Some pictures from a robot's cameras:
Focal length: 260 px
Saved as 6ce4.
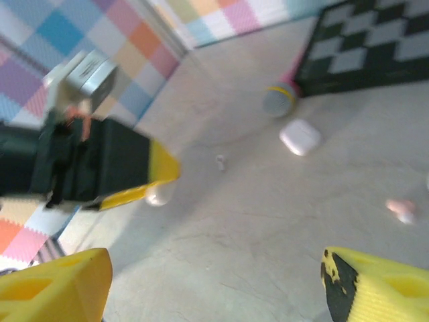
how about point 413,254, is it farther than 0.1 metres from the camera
yes
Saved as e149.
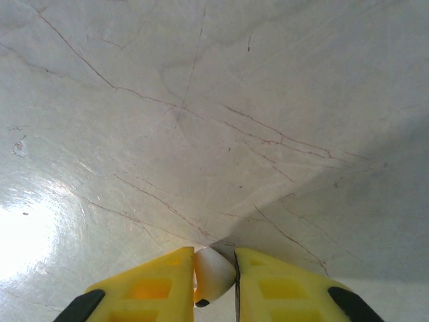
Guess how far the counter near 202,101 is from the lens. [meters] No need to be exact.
0.07
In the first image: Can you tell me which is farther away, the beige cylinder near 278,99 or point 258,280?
beige cylinder near 278,99
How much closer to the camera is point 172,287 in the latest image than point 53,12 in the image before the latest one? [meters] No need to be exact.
0.61
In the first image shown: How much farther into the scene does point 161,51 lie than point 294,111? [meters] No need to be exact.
0.46
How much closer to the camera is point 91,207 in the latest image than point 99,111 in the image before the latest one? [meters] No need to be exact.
0.69
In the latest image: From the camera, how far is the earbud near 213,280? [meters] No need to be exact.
0.09
